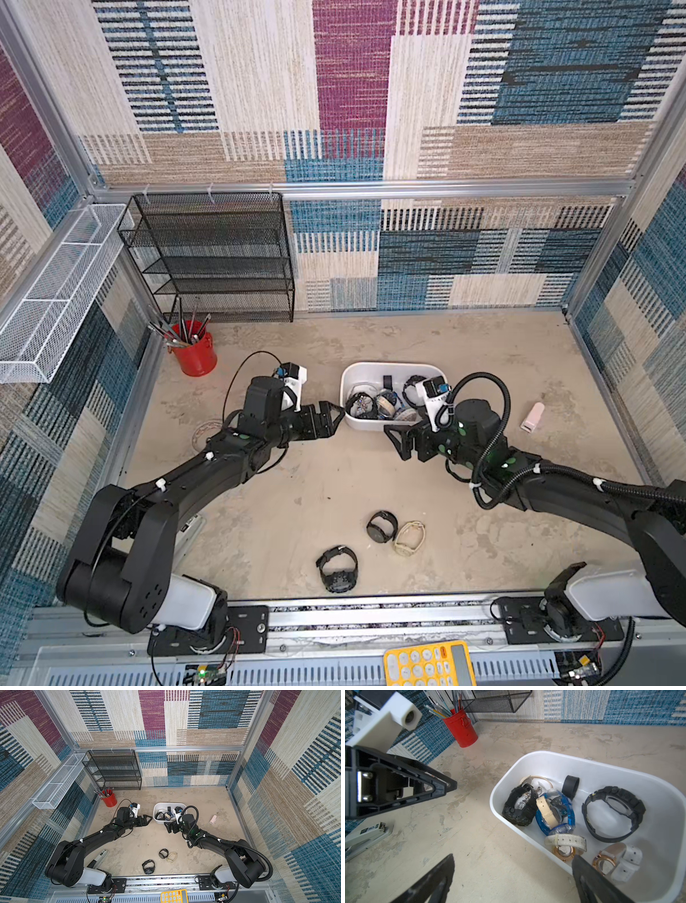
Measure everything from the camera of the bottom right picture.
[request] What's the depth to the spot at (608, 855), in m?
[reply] Around 0.172 m.
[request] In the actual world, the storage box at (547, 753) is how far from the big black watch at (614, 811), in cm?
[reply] Just about 15.7 cm.
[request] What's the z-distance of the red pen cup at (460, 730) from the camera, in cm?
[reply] About 47.6 cm.
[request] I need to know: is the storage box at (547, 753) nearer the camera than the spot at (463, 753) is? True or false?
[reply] true
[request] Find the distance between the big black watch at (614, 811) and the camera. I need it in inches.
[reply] The big black watch at (614, 811) sits about 8.3 in away.
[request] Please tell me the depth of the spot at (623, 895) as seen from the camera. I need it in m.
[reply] I'd say 0.061 m.
